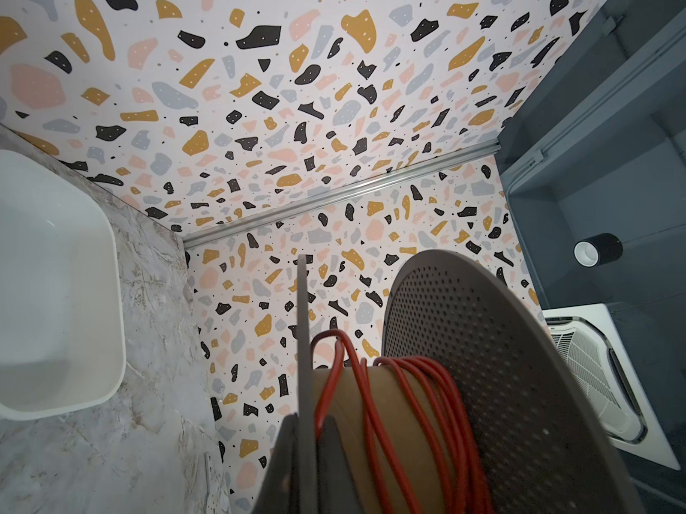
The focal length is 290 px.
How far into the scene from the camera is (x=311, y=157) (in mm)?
666

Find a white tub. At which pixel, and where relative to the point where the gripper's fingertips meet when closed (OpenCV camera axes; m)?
(40,285), offset (-0.352, -0.024, 0.216)

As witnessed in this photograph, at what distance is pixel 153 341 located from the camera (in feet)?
1.64

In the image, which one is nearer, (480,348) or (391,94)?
(480,348)

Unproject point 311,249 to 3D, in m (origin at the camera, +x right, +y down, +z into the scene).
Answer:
(-0.099, -0.016, 0.843)

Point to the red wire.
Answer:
(415, 403)

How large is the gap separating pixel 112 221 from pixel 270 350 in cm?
47.3

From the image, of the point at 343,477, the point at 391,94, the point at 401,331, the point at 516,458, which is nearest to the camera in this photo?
the point at 343,477

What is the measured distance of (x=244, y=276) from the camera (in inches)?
31.82

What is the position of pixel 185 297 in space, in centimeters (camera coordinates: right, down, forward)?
(-39.3, 9.6, 67.6)

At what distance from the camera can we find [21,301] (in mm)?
280

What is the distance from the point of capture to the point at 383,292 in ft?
2.78

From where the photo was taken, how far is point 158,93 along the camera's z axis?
0.39 metres

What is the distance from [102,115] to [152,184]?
17.5cm

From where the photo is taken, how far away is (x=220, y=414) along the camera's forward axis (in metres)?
0.72

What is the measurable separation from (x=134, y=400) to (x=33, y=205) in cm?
29.1

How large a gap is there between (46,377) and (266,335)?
0.52m

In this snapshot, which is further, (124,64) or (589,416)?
(124,64)

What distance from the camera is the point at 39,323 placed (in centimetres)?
29.4
